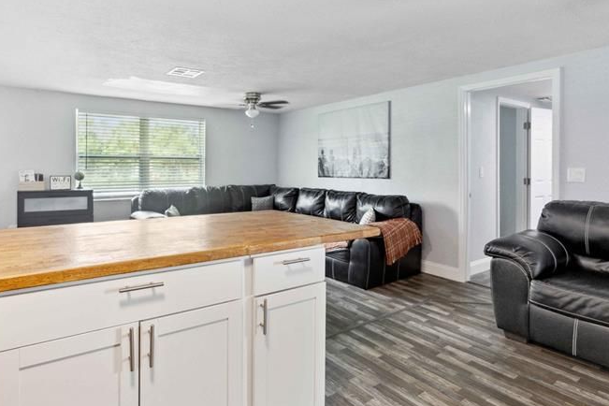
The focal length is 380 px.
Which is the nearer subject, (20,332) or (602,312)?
(20,332)

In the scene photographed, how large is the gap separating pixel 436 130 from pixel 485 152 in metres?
0.70

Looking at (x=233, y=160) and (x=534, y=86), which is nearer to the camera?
(x=534, y=86)

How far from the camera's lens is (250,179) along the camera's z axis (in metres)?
6.94

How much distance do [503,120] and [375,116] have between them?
5.89ft

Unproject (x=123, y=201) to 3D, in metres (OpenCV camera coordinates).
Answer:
(-2.75, -0.05, 5.59)

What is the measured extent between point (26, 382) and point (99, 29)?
2.38m

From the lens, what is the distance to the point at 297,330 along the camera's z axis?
181 cm

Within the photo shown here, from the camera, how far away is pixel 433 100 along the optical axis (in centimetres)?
451

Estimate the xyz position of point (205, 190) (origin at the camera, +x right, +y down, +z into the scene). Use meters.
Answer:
(-1.61, -0.24, 5.99)

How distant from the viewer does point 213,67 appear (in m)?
3.67

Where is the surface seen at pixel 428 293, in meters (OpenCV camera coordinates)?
(1.28, 0.90, 4.08)

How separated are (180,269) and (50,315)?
0.43 m

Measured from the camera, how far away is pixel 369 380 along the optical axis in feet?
8.15

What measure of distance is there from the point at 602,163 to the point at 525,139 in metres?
2.26

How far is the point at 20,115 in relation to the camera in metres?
4.64

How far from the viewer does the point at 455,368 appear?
8.67ft

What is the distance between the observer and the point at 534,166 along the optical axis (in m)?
5.44

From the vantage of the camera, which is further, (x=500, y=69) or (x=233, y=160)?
(x=233, y=160)

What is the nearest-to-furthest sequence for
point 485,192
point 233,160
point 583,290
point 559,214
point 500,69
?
point 583,290
point 559,214
point 500,69
point 485,192
point 233,160

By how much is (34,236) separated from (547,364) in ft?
10.4

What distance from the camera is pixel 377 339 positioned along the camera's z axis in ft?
9.99

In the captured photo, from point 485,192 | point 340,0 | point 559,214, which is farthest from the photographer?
point 485,192
